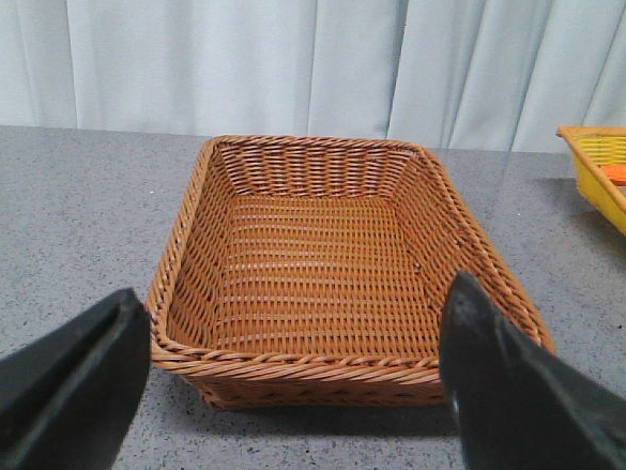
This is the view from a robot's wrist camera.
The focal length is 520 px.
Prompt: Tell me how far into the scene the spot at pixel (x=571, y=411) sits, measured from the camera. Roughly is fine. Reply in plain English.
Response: Judging by eye, the spot at pixel (x=571, y=411) is 7 cm from the camera.

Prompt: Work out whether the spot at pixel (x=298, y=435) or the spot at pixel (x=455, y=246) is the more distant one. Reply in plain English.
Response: Comparing the spot at pixel (x=298, y=435) with the spot at pixel (x=455, y=246), the object at greater depth is the spot at pixel (x=455, y=246).

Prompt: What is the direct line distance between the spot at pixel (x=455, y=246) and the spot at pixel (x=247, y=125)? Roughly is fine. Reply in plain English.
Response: Measured point to point, the spot at pixel (x=455, y=246) and the spot at pixel (x=247, y=125) are 41 cm apart.

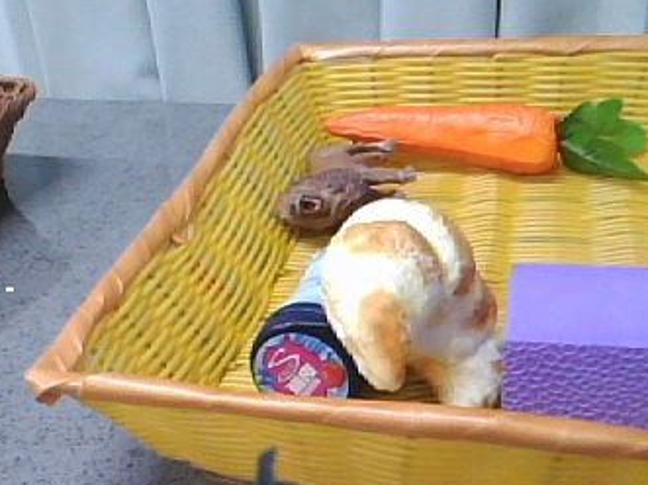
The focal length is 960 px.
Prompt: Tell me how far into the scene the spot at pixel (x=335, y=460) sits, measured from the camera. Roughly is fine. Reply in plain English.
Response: Judging by eye, the spot at pixel (x=335, y=460) is 33 cm from the camera.

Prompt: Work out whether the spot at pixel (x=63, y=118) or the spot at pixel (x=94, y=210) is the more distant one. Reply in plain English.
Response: Comparing the spot at pixel (x=63, y=118) with the spot at pixel (x=94, y=210), the object at greater depth is the spot at pixel (x=63, y=118).

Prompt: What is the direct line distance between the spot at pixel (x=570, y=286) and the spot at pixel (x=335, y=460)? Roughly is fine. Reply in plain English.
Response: Measured point to point, the spot at pixel (x=570, y=286) and the spot at pixel (x=335, y=460) are 11 cm apart.

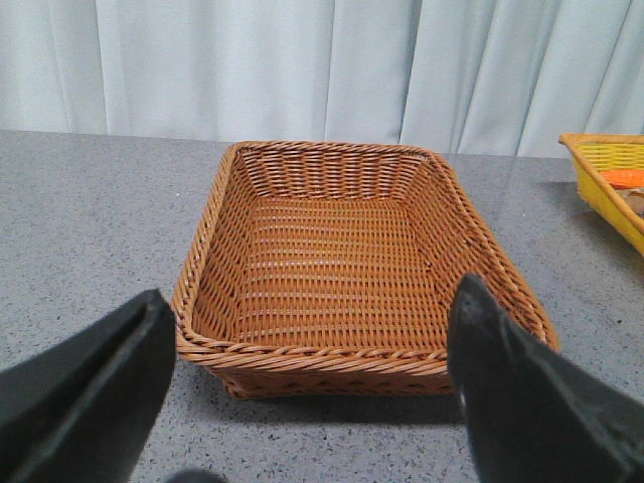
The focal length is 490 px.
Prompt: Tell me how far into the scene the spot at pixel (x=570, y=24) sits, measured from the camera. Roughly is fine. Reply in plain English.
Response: Judging by eye, the spot at pixel (x=570, y=24) is 68 cm from the camera.

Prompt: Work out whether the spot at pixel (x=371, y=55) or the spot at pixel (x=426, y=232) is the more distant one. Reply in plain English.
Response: Comparing the spot at pixel (x=371, y=55) with the spot at pixel (x=426, y=232), the object at greater depth is the spot at pixel (x=371, y=55).

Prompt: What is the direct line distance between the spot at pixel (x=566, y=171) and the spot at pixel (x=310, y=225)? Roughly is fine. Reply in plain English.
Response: Measured point to point, the spot at pixel (x=566, y=171) and the spot at pixel (x=310, y=225) are 44 cm apart.

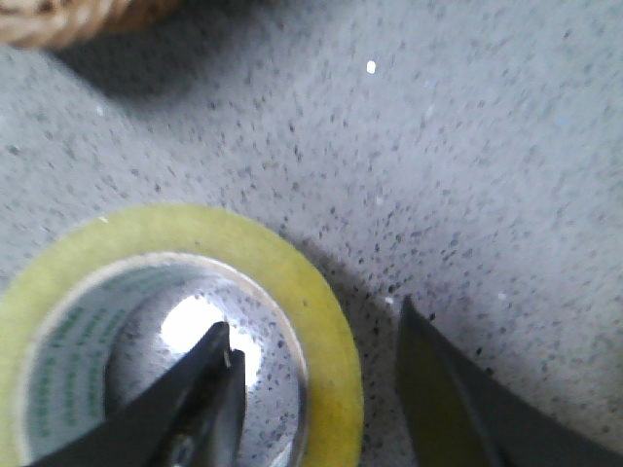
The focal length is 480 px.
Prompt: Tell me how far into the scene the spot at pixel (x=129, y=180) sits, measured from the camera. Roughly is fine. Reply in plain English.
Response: Judging by eye, the spot at pixel (x=129, y=180) is 19 cm from the camera.

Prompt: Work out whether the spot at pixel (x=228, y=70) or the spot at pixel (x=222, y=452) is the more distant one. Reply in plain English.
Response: Comparing the spot at pixel (x=228, y=70) with the spot at pixel (x=222, y=452), the object at greater depth is the spot at pixel (x=228, y=70).

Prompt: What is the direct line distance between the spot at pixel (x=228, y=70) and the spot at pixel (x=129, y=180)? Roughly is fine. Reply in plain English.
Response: Measured point to point, the spot at pixel (x=228, y=70) and the spot at pixel (x=129, y=180) are 6 cm apart.

